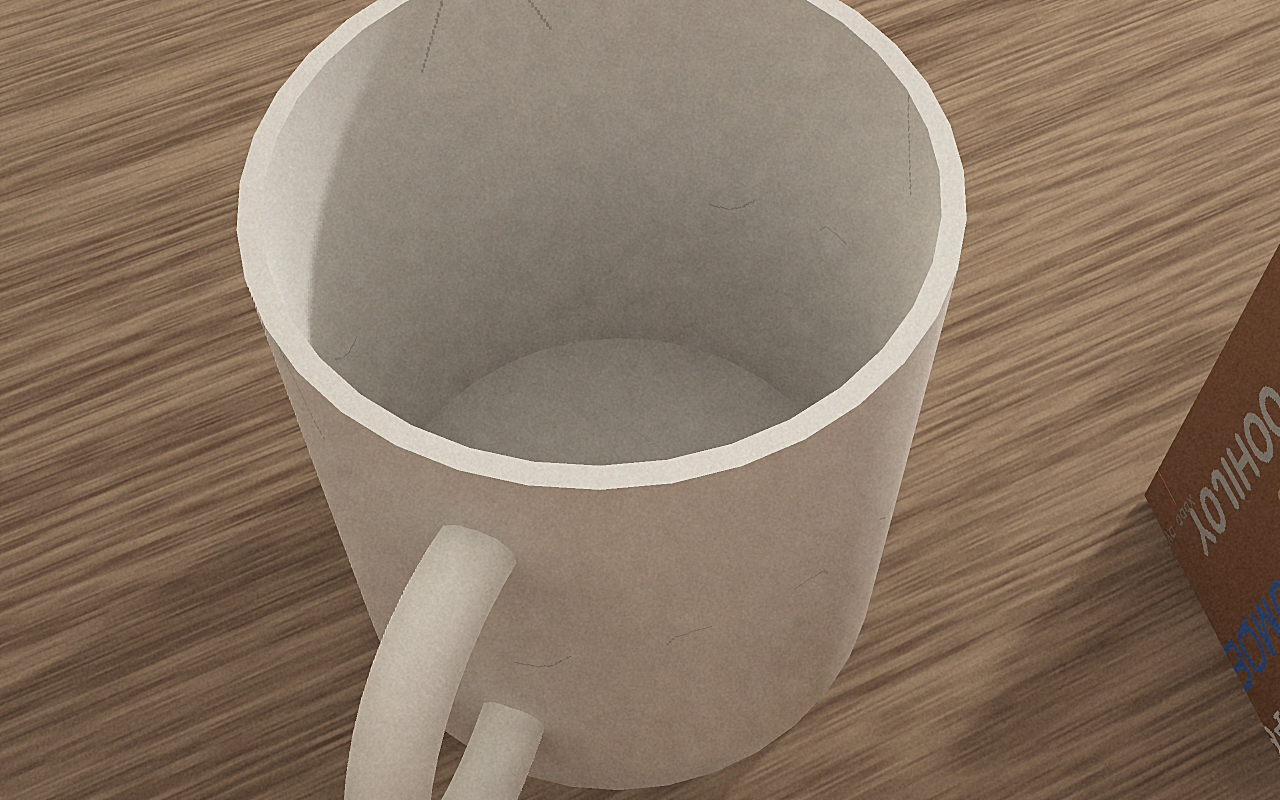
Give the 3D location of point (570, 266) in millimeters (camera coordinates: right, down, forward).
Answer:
(-12, -24, 265)

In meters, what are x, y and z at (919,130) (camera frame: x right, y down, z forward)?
(0.036, -0.035, 0.192)

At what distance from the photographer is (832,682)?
249 millimetres

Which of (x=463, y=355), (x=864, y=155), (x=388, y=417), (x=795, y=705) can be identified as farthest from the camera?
(x=463, y=355)

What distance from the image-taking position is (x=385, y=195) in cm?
22.4

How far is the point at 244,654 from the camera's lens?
253 mm

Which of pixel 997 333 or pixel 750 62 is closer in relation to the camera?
pixel 750 62

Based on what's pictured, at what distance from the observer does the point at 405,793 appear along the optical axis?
164mm

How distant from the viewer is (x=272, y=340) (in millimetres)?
173

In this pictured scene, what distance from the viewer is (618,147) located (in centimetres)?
24.1

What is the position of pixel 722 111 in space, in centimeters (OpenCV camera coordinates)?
(1.3, -4.4, 22.9)

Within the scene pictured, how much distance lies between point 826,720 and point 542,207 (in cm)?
9.7

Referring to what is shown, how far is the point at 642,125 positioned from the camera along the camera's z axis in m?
0.236

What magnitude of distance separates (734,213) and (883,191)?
0.134 ft

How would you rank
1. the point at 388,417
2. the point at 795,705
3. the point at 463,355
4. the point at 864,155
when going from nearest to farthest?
the point at 388,417 < the point at 864,155 < the point at 795,705 < the point at 463,355

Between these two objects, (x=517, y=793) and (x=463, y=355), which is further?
(x=463, y=355)

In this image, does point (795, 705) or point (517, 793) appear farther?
point (795, 705)

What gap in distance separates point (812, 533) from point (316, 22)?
207mm

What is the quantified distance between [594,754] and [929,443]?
0.294 feet

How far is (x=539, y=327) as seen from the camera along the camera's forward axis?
277 millimetres

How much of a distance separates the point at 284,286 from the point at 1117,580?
0.498ft

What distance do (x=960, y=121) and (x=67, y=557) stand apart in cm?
19.9

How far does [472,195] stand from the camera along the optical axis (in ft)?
0.788
